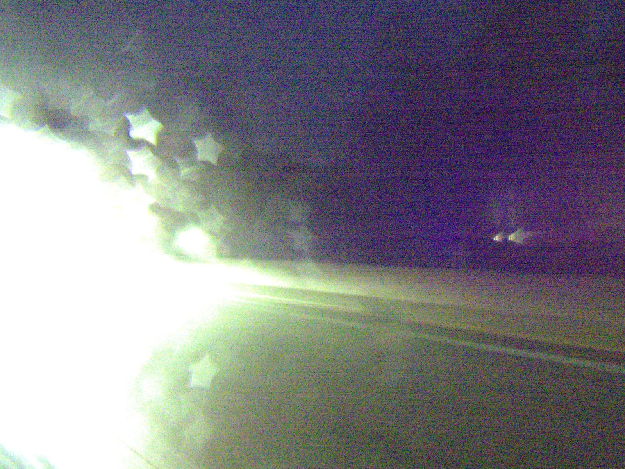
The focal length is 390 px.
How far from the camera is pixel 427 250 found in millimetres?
8258

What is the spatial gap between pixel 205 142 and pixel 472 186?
3428cm

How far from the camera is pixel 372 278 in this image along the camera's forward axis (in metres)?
7.47

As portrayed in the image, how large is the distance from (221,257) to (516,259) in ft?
24.2

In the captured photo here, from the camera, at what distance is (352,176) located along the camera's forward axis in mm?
43897

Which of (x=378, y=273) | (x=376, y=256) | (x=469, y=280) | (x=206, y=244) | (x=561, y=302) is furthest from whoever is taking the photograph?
(x=206, y=244)

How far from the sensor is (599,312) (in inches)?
199

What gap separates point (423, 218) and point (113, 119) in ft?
125

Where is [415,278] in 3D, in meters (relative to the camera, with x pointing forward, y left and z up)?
(6.86, -1.82, -0.75)

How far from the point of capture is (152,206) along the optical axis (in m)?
4.01

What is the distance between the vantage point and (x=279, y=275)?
9212 mm

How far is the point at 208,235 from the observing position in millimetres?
15490

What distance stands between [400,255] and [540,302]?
3121mm

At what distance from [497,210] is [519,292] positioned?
1173 inches

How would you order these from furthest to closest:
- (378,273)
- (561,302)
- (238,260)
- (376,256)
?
(238,260)
(376,256)
(378,273)
(561,302)

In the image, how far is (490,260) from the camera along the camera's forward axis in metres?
7.19

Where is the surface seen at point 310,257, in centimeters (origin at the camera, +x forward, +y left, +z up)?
(916, 4, -53)

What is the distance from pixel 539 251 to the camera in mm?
7308

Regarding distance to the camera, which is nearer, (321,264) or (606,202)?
(321,264)

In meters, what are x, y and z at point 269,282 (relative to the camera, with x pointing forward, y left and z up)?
(9.37, 1.02, -1.12)

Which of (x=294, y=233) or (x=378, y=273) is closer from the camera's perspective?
(x=378, y=273)

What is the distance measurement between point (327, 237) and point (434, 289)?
489cm

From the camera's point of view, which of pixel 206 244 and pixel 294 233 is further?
pixel 206 244
